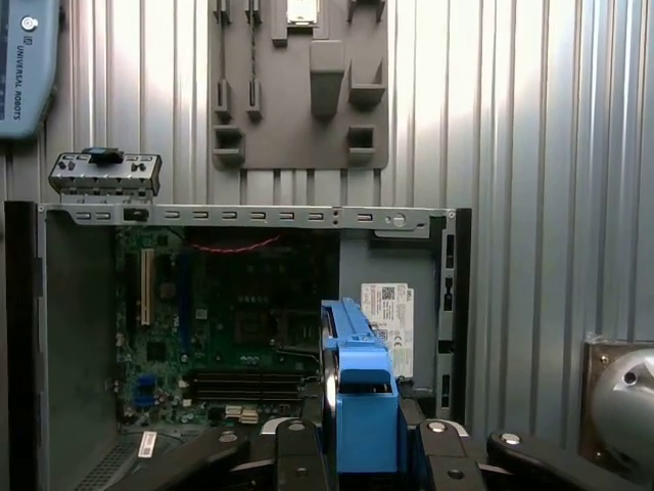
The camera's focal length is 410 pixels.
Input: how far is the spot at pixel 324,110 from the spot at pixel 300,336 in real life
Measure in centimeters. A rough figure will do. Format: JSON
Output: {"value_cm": 26}
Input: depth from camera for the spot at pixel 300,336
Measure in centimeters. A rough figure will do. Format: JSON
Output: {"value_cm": 46}
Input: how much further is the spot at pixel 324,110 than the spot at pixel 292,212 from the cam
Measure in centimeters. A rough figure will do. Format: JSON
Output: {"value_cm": 15}
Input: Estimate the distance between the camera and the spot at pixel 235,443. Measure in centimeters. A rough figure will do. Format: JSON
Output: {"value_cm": 10}
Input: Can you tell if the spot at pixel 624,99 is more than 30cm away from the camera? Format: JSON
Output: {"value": true}
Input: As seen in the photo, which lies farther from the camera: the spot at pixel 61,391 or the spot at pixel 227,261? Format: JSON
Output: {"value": "spot at pixel 227,261"}
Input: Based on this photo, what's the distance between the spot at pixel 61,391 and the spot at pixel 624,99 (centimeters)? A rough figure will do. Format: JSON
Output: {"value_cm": 68}
